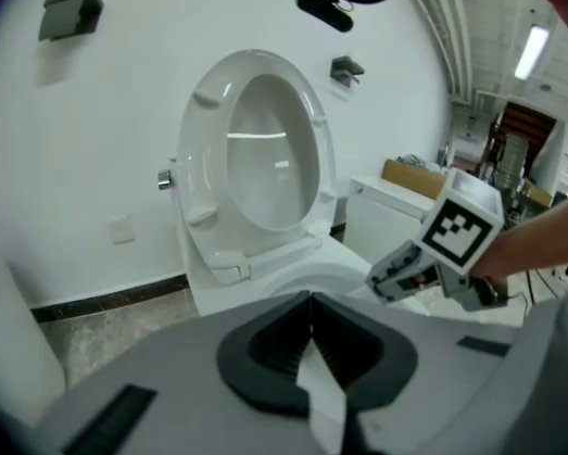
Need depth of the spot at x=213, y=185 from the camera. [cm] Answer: approx. 24.6 centimetres
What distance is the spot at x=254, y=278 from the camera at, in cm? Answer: approx. 32.1 centimetres
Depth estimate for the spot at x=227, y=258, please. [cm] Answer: approx. 28.8 centimetres
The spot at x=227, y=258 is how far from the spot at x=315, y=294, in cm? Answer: approx. 22.5 centimetres
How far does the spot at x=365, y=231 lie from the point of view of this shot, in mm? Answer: approx. 862 millimetres
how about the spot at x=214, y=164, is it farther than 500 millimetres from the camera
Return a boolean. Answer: false
